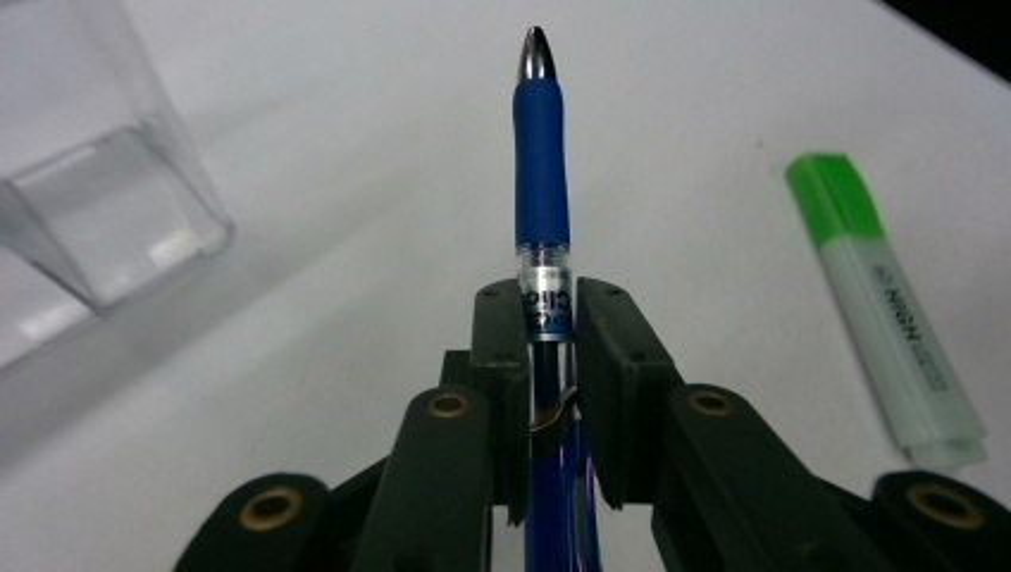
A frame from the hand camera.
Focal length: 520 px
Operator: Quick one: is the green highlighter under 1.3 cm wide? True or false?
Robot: false
